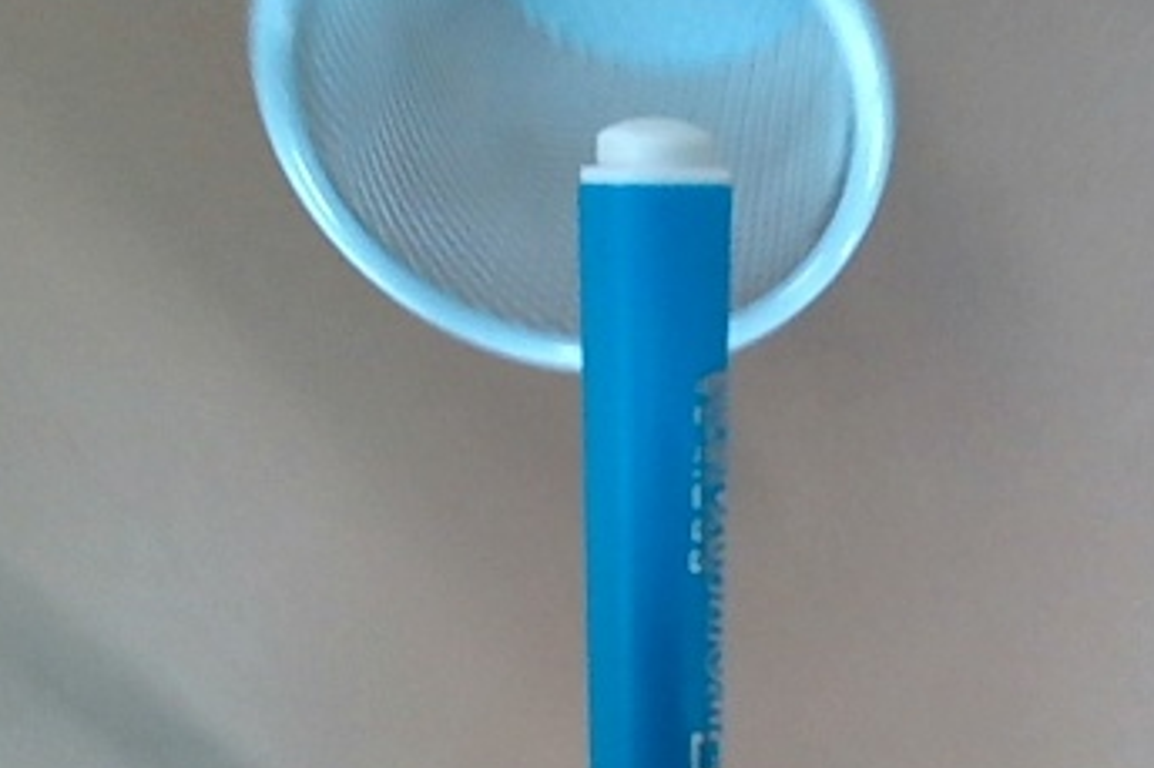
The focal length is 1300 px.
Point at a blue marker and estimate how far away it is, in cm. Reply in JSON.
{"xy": [655, 199], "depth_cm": 12.7}
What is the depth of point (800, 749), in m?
0.47
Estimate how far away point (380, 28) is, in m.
0.21
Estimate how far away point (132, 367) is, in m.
0.35
